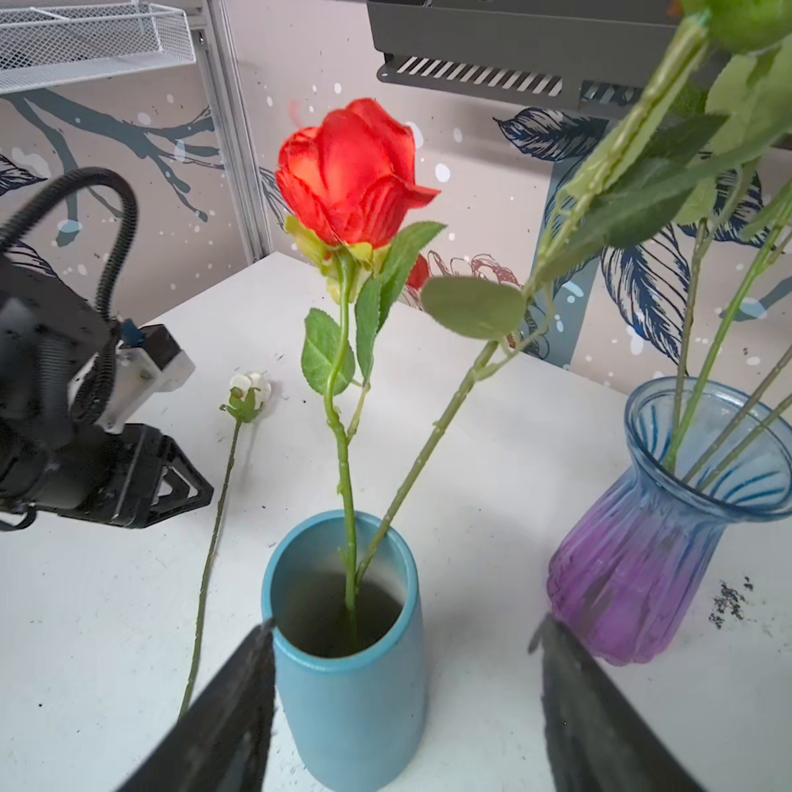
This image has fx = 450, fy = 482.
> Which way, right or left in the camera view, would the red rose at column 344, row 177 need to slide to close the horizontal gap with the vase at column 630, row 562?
right
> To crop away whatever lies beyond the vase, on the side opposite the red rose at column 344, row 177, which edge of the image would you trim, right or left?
right
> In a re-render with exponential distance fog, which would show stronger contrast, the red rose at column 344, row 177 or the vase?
the red rose
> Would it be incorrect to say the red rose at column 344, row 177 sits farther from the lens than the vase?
yes
